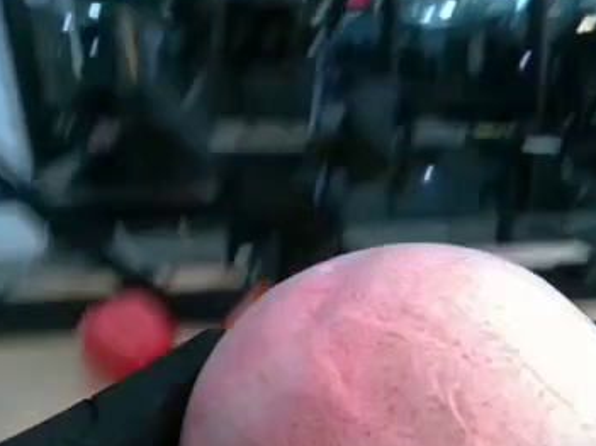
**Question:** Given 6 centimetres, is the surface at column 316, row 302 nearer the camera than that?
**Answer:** Nope

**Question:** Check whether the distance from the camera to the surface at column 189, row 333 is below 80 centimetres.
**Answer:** Yep

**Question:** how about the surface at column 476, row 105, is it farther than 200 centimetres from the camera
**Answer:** Yep

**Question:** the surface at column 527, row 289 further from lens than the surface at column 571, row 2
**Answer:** Nope

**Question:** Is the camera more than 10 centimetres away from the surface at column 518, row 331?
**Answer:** Nope

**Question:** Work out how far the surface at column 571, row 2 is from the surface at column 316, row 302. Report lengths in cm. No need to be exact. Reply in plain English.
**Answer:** My estimate is 384 centimetres.

